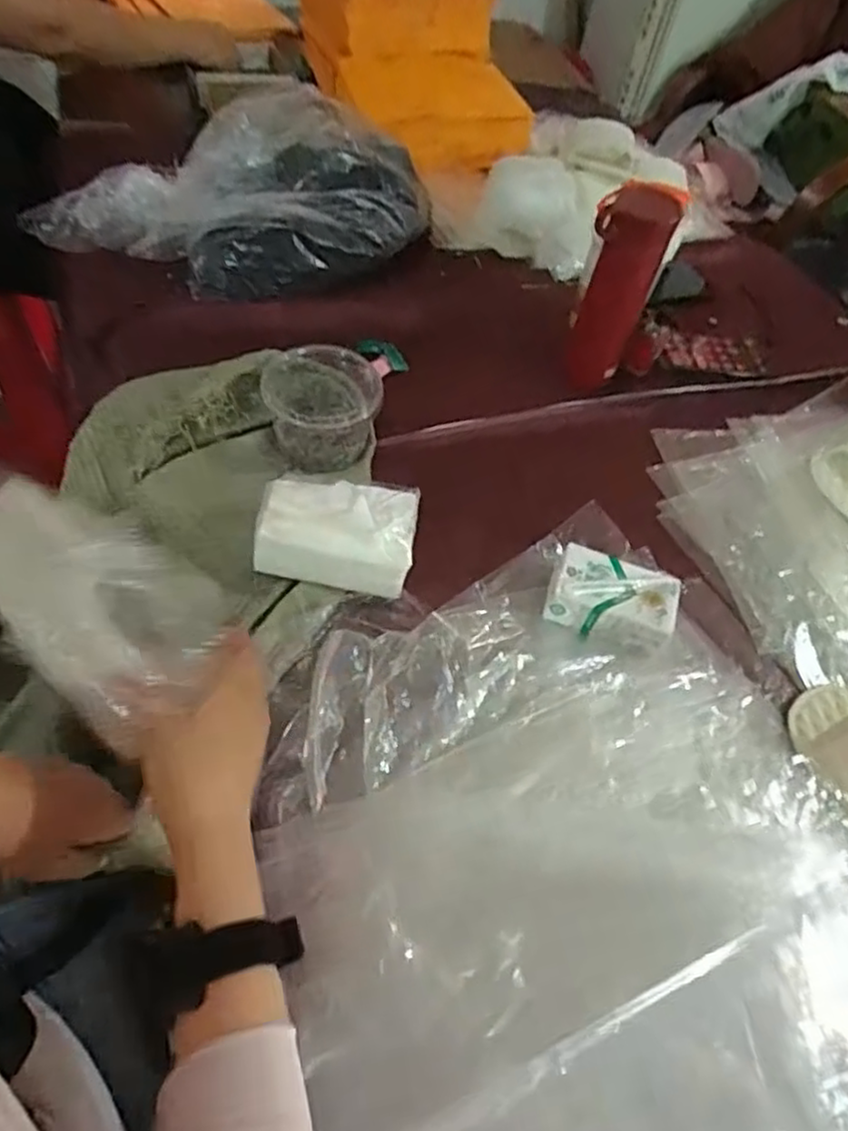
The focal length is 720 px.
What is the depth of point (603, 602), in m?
0.64
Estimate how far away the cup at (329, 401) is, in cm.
71.7
